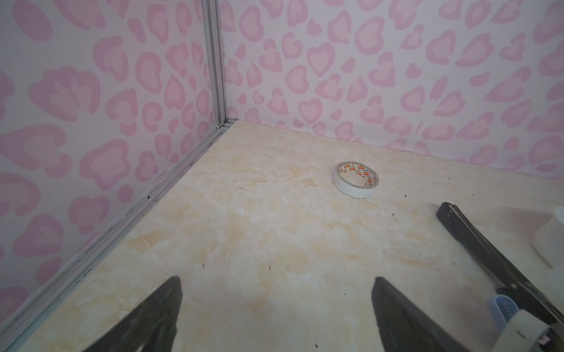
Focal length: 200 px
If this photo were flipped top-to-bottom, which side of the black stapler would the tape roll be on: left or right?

left

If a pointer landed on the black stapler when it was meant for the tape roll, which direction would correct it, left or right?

left

